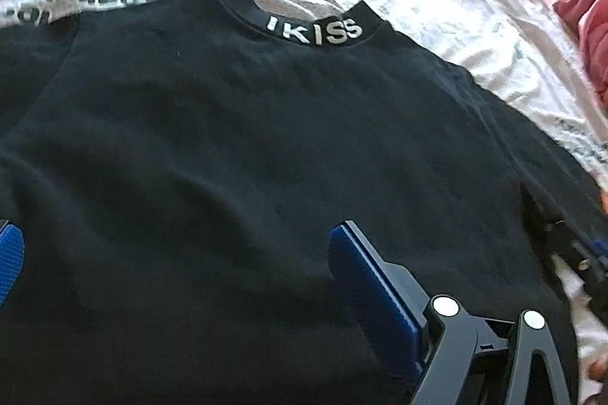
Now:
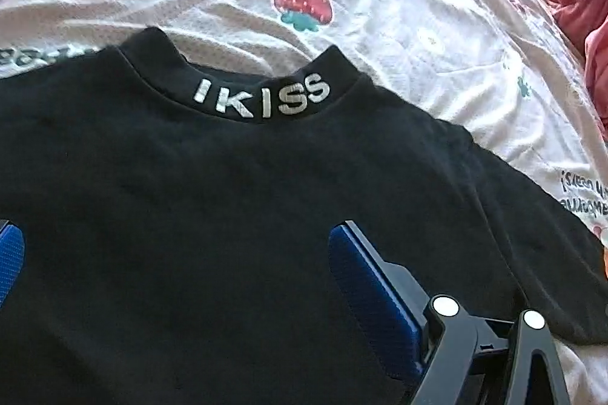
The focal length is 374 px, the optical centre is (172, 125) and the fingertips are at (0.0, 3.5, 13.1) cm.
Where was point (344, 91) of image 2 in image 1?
[372, 32]
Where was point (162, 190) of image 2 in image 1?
[252, 82]
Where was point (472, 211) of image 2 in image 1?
[478, 124]
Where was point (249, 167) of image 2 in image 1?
[311, 72]
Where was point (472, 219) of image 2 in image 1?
[478, 129]
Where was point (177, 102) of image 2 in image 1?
[255, 28]
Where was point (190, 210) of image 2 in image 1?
[274, 95]
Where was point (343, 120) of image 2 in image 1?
[373, 51]
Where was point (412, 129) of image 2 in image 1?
[424, 63]
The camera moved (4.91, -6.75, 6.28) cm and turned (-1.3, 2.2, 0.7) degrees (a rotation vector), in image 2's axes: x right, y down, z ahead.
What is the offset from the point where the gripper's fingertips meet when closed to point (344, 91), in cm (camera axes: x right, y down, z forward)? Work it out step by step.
Match in image 1: (372, 32)
Lens distortion: too large to triangulate
Depth by eye ≈ 22.8 cm
Right of the camera ≈ 11.4 cm
Down from the camera ≈ -2.2 cm
Offset = (right, down, depth) - fingertips = (11.4, -2.2, 22.8) - (0.0, 3.5, 13.1) = (11.4, -5.7, 9.7) cm
Between the fingers? no
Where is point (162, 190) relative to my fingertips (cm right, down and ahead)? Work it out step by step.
Match in image 1: (252, 82)
Lens distortion: small
Without the rotation = (252, 82) rotated by (1.3, -2.2, -0.7) degrees = (237, 73)
Disparity in y = 73 - 190 = -117 px
Pixels from centre = 73 - 125 = -52 px
Depth = (focal length · move down - pixels from centre · move ahead) / disparity = (374 · (-6.75) - (-52) · 6.28) / (-117) = (-2524.5 - (-326.56)) / (-117) = -2197.94 / (-117) = 18.8 cm
Right of the camera = (x - centre x) · depth / focal length = (162 - 172) · 18.8 / 374 = -0.5 cm
Down from the camera = (y - centre y) · depth / focal length = (190 - 125) · 18.8 / 374 = 3.3 cm
Offset = (right, down, depth) - fingertips = (-0.5, 3.3, 18.8) - (0.0, 3.5, 13.1) = (-0.5, -0.2, 5.7) cm
Between the fingers? no
